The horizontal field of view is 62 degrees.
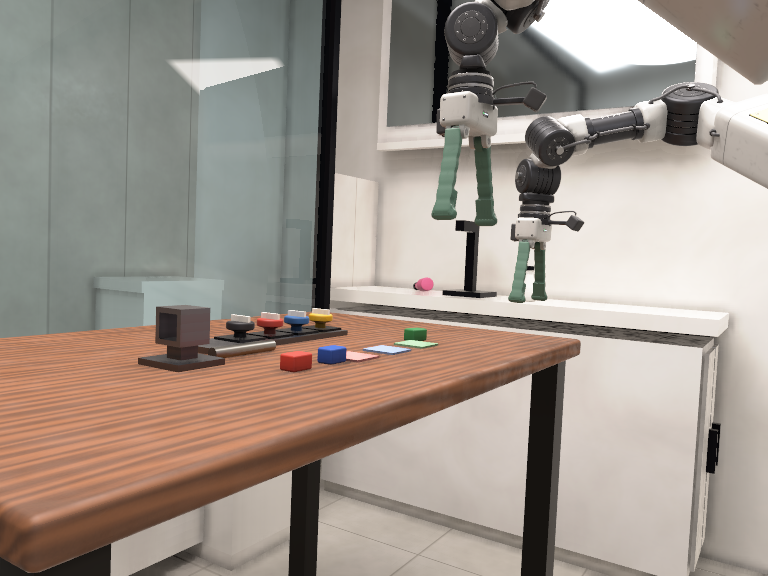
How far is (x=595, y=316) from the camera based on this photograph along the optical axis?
2.053m

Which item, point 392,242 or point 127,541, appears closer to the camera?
point 127,541

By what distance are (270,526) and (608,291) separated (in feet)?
4.874

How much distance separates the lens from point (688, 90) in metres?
1.232

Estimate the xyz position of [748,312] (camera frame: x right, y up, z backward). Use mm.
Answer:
(1234, -83, -2143)

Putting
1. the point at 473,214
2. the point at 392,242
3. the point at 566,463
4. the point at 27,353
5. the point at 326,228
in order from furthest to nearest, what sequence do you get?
the point at 392,242
the point at 473,214
the point at 326,228
the point at 566,463
the point at 27,353

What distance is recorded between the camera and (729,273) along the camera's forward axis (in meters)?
2.171

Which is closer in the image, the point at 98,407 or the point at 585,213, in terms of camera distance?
the point at 98,407

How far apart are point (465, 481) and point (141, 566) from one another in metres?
1.125

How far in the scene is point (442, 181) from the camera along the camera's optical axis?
0.844 meters

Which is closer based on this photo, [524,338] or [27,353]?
[27,353]

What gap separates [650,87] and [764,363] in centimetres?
100.7

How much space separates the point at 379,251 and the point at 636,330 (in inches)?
46.18

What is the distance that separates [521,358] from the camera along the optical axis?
117.7 centimetres

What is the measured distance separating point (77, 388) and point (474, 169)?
6.986 ft

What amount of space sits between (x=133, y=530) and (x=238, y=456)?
0.112 m

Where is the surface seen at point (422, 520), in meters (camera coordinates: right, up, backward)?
(0.149, -0.898, -2.446)

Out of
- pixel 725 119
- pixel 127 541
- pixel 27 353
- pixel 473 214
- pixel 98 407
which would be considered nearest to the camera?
pixel 98 407

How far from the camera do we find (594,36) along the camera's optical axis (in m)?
2.258

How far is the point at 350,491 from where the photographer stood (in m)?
2.636

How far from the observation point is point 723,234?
2178 mm

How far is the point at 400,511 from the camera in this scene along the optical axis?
2.506 metres

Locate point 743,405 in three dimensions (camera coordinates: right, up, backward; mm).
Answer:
(1225, -400, -2157)
